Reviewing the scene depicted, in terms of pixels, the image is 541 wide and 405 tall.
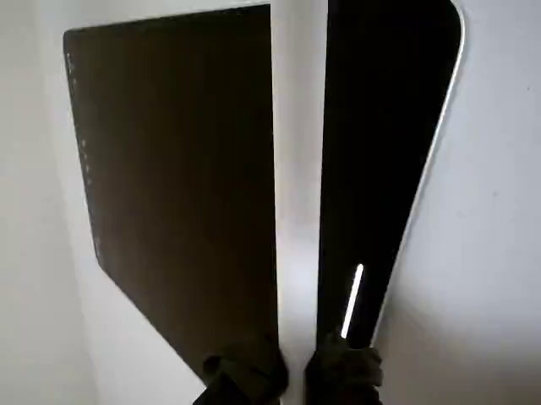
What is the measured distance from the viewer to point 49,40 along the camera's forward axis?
28.5 centimetres

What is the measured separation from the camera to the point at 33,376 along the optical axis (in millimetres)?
430

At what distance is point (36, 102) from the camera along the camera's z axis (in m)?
0.337

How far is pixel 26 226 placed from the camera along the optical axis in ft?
1.221

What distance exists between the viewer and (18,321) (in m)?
0.402

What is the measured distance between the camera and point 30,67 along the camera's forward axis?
325 mm

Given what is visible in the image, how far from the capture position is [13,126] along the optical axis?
0.337 meters

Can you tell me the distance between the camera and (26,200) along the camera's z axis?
36.4cm
